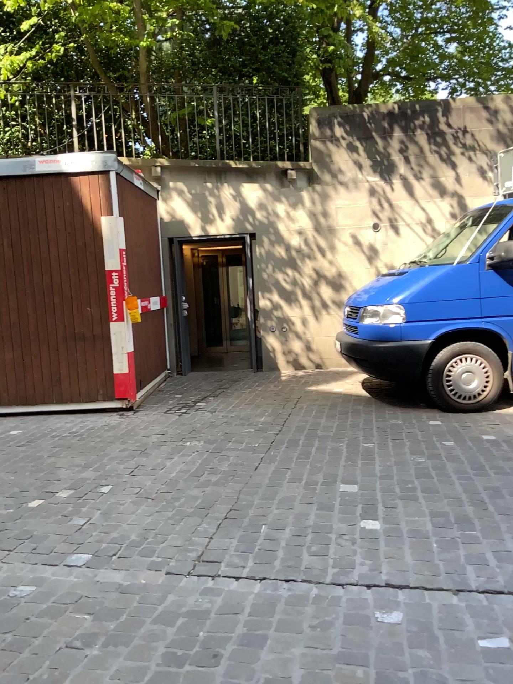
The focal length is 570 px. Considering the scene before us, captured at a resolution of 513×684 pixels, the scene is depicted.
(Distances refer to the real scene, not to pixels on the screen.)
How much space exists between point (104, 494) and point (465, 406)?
315 cm

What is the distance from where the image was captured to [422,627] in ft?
6.27

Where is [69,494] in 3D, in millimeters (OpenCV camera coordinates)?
(-1115, 915, 3361)

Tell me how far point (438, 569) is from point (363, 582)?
1.10 ft

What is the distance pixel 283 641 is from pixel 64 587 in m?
0.97

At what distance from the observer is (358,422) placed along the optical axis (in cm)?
466

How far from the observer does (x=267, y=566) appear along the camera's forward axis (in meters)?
2.39

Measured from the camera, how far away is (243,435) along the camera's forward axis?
4441 millimetres

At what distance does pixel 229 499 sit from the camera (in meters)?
3.16

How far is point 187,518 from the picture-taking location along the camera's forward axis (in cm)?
294

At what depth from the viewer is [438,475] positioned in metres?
3.36

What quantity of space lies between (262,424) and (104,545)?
7.20 feet

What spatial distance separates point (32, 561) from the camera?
8.40 ft

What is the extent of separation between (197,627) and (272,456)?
77.6 inches

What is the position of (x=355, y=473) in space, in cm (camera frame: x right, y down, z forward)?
(60, 82, 348)

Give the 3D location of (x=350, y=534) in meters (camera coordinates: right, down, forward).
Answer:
(0.43, 0.91, 2.66)

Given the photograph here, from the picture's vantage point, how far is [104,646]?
1.86 metres
